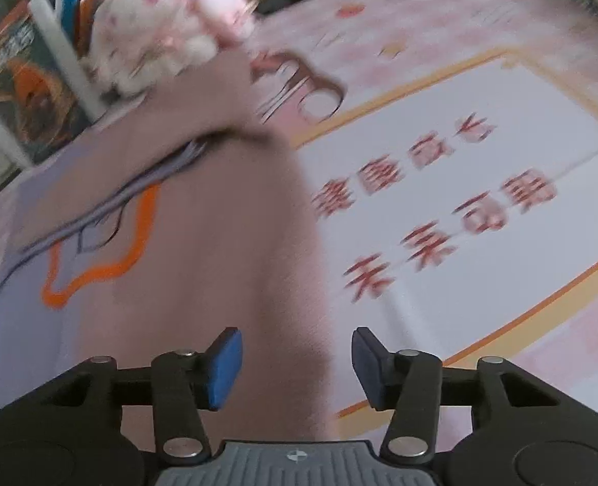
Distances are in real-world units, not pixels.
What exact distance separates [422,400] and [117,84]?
0.544 metres

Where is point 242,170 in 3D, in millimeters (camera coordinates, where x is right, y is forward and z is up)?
(-42, 276, 53)

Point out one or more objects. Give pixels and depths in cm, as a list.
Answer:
- sweater (184, 237): 25.9 cm
- large white printed panel (460, 210): 20.2 cm

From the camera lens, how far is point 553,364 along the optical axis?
13.9 cm

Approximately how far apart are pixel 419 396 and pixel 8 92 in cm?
64.7

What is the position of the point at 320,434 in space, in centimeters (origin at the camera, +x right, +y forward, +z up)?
(1.0, 15.6, -8.6)

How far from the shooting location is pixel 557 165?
19.2 cm

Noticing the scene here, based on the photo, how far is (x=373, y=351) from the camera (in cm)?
10.8

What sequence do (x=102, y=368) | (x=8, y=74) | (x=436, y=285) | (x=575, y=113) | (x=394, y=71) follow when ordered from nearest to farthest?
1. (x=102, y=368)
2. (x=436, y=285)
3. (x=575, y=113)
4. (x=394, y=71)
5. (x=8, y=74)

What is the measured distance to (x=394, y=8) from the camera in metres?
0.371

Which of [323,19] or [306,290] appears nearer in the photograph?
[306,290]

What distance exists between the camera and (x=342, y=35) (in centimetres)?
36.9

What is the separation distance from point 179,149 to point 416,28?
0.259 metres

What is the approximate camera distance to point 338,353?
7.19 inches

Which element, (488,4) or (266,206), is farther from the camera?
(488,4)

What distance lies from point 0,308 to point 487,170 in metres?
0.476

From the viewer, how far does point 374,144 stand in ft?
0.838

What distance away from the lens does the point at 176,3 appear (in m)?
0.382
